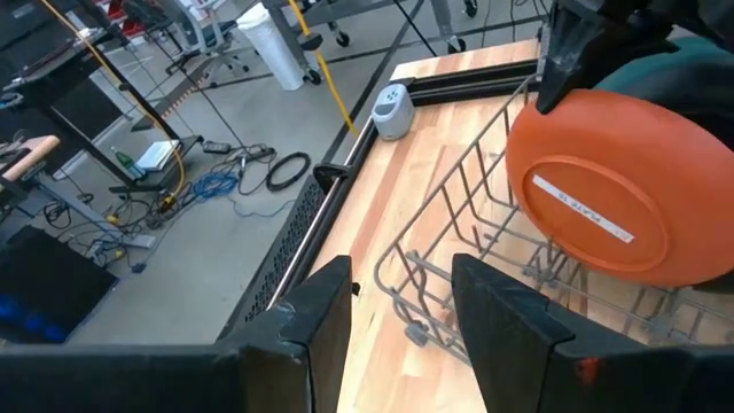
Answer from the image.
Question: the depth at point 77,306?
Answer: Around 79.1 in.

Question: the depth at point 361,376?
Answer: Around 16.7 in.

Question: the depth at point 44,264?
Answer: Around 74.3 in.

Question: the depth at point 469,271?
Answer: Around 3.7 in.

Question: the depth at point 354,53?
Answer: Around 121.7 in.

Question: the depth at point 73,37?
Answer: Around 84.3 in.

